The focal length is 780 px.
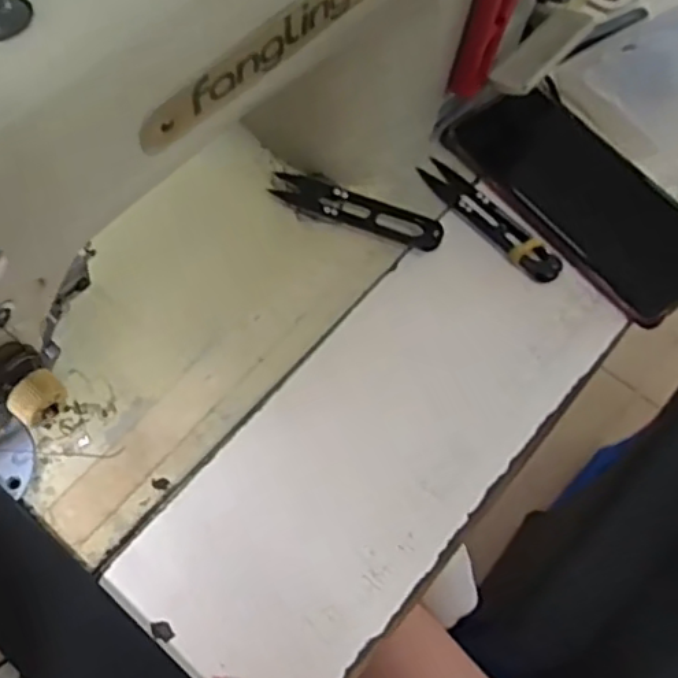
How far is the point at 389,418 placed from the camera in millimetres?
422

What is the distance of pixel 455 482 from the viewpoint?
41.0cm

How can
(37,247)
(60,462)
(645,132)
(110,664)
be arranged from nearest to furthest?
(37,247) → (110,664) → (60,462) → (645,132)

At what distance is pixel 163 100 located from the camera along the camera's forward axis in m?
0.248

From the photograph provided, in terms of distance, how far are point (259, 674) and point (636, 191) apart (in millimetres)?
359

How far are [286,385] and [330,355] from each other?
0.030 meters

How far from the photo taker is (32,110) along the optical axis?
0.212m

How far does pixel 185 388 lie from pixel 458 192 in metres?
0.204

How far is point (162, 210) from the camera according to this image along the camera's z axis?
449mm

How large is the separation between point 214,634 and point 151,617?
1.20 inches

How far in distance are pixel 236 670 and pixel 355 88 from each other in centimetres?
29.1

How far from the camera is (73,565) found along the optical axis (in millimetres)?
354

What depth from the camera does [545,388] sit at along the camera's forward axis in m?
0.442

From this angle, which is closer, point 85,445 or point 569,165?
point 85,445

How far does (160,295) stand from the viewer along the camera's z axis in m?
0.427

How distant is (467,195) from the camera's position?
488 millimetres

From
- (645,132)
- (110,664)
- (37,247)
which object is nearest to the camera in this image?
(37,247)

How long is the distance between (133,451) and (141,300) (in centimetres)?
8.7

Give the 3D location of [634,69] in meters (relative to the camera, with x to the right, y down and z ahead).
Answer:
(0.171, -0.161, 0.507)

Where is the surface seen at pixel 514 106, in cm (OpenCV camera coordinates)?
(11.0, -15.3, 54.4)

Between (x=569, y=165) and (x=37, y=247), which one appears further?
(x=569, y=165)

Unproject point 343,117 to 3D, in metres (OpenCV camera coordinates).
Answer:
(0.000, -0.120, 0.431)

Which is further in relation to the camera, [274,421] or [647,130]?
[647,130]
